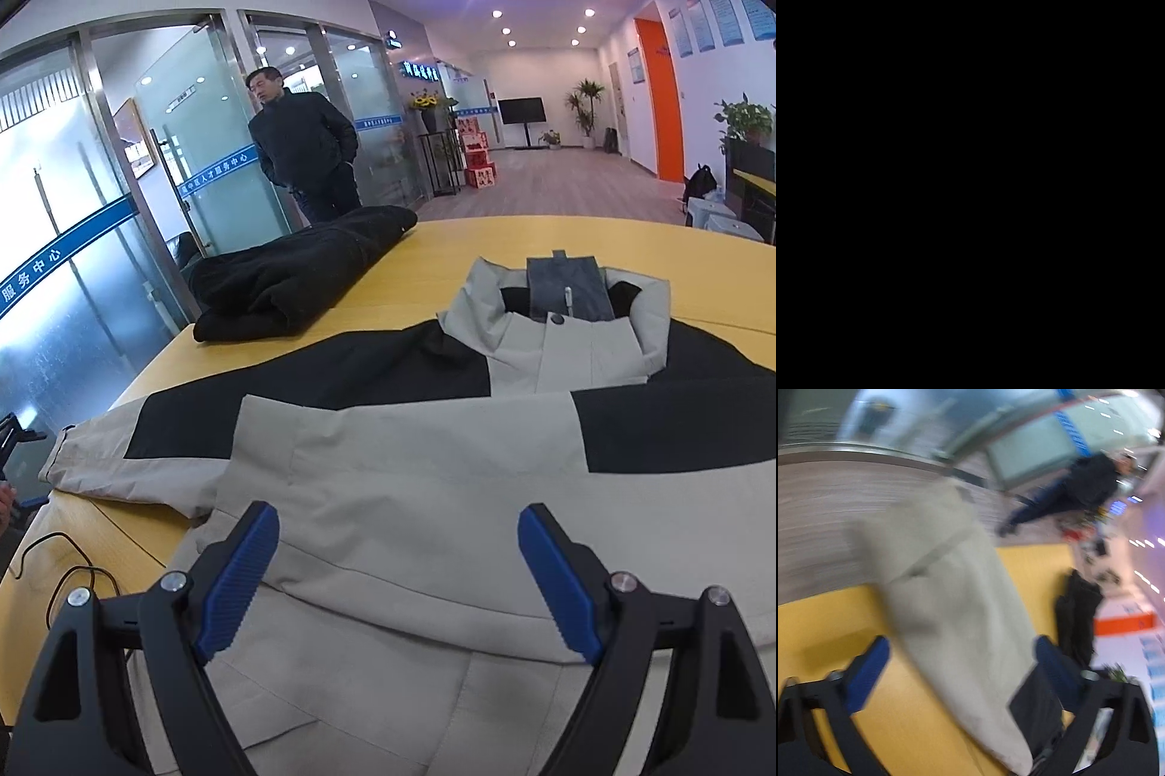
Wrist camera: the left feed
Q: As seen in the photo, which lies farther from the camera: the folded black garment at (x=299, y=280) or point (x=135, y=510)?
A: The folded black garment at (x=299, y=280)
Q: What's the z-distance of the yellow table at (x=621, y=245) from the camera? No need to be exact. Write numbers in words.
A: Forty-eight centimetres
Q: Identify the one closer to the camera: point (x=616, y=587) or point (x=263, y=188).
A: Point (x=616, y=587)
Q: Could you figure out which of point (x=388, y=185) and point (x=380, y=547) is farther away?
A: Point (x=388, y=185)
